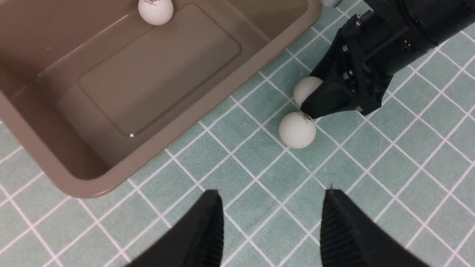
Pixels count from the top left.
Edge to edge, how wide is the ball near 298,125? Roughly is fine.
38 mm
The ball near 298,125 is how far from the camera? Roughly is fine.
376 mm
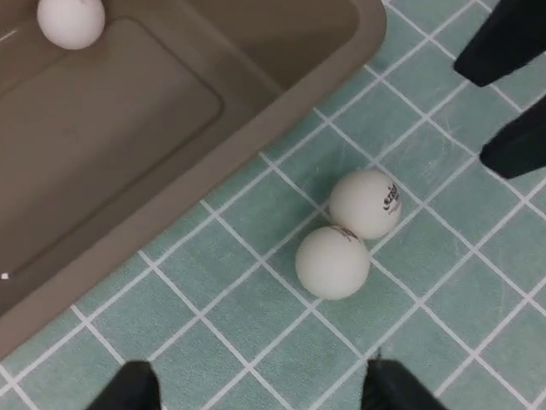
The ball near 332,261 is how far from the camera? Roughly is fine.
382 mm
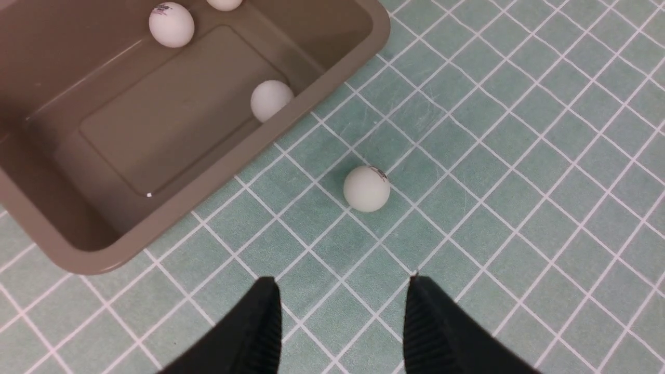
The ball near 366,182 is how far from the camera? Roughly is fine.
378 mm
